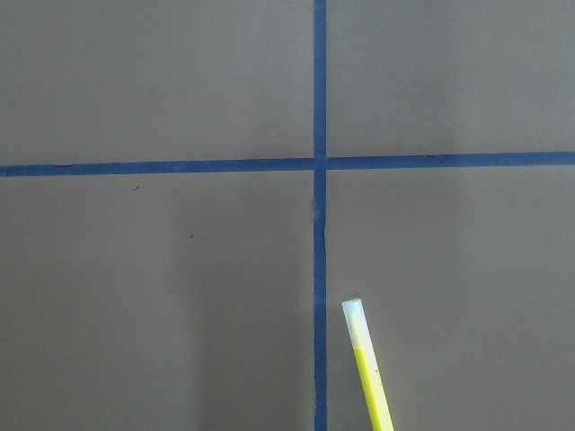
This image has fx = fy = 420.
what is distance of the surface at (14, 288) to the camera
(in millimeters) About 376 millimeters.
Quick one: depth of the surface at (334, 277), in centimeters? Somewhere near 34 centimeters.
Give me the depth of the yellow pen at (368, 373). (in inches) Roughly 13 inches from the viewpoint.
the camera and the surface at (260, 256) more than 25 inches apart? No
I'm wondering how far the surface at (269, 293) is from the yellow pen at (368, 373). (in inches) About 4 inches.
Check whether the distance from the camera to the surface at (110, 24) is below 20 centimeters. No
